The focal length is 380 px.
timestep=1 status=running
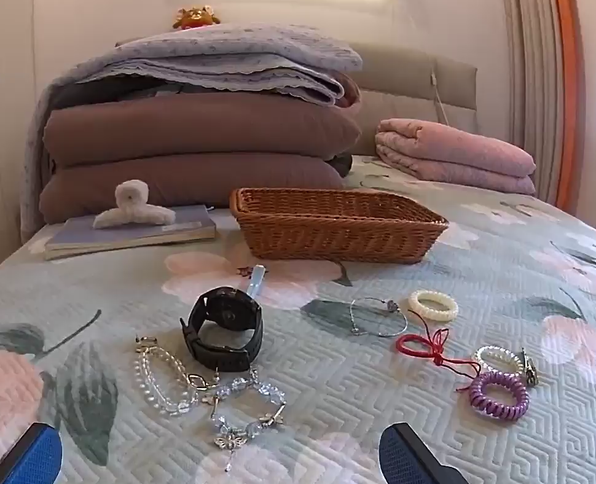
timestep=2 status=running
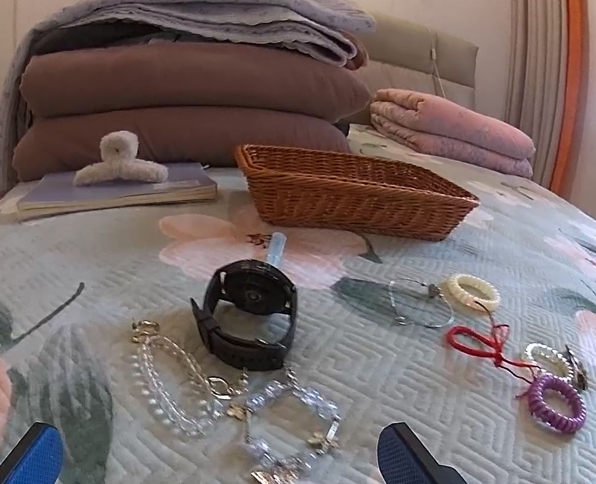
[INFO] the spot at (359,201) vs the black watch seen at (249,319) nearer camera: The black watch seen at (249,319).
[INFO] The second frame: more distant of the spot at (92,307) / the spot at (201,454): The spot at (92,307).
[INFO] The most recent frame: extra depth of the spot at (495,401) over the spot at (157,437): 5 centimeters.
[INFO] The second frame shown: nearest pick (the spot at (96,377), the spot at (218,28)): The spot at (96,377).
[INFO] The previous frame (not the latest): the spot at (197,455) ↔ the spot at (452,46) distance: 247 centimeters.
